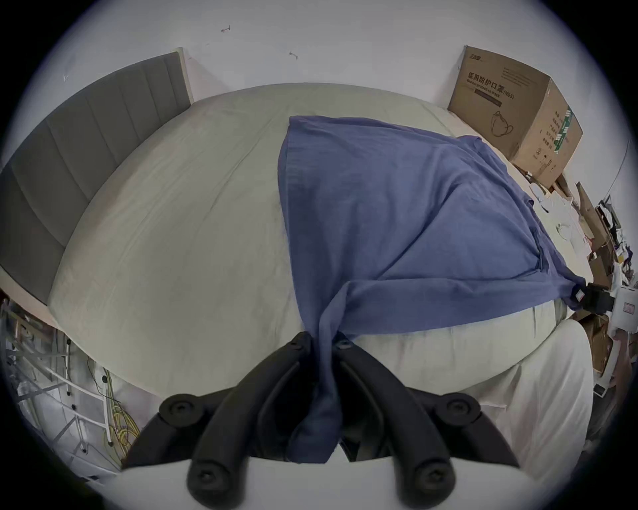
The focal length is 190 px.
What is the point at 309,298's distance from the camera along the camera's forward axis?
0.151 m

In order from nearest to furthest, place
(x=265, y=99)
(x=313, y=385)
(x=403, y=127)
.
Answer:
(x=313, y=385), (x=403, y=127), (x=265, y=99)

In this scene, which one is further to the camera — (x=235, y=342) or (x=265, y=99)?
(x=265, y=99)

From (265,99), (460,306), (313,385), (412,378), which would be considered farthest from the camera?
(265,99)

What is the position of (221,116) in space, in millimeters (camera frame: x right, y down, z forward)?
(-289, -413, 411)

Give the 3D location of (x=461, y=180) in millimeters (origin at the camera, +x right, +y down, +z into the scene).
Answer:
(236, -126, 239)

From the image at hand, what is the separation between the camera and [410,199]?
8.33 inches

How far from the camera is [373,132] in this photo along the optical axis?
0.304 meters

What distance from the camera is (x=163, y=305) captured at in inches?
5.68

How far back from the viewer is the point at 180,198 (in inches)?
8.67

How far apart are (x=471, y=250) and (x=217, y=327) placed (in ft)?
0.914

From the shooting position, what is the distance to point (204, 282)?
0.526 ft

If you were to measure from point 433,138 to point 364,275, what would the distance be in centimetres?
38.5

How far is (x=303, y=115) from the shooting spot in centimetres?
35.2

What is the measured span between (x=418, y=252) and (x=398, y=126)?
33.4 centimetres

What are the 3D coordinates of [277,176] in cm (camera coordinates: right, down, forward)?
(-5.8, -10.9, 24.1)

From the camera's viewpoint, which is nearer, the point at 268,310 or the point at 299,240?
the point at 268,310

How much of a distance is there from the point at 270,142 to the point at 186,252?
241 millimetres

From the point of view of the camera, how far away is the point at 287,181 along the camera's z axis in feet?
0.738

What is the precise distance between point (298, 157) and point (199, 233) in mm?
175

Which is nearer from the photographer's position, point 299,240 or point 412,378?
point 412,378

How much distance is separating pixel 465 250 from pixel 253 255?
0.234m

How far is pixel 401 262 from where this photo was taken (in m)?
0.168
